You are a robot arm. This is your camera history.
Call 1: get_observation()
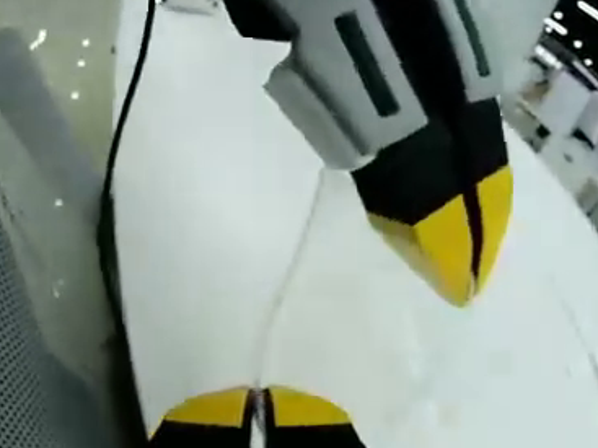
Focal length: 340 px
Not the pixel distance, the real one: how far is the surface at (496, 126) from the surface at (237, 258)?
Roughly 21.3 cm.
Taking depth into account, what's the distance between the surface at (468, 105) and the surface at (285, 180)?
Close to 27.2 cm.
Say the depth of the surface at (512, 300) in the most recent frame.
I'd say 37.2 cm.
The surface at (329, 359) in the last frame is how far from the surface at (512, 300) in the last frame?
It comes to 28.3 cm.
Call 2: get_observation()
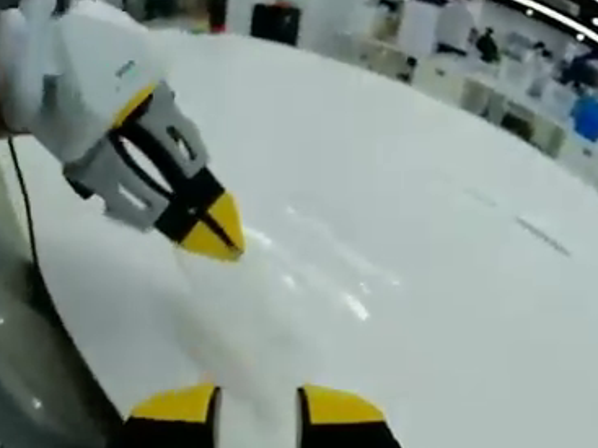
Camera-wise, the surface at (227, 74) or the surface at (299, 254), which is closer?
That would be the surface at (299, 254).
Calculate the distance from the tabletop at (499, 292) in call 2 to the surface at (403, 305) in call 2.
Roughly 14.4 cm.
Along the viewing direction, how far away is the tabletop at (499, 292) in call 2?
35.6 cm.
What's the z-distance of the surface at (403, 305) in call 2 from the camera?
Approximately 31.7 cm.
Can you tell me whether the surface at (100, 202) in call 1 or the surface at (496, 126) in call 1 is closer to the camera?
Looks like the surface at (496, 126) in call 1.
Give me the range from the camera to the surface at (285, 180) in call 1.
I'd estimate 35.5 cm.
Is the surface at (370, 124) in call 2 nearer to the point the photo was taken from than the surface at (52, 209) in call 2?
Nope
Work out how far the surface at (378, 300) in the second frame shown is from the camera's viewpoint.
Somewhere near 31.8 cm.
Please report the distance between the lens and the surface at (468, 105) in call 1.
I'd say 9.1 cm.
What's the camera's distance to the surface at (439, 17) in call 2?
About 189.6 cm.
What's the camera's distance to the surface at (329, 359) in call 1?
Its depth is about 23.9 cm.
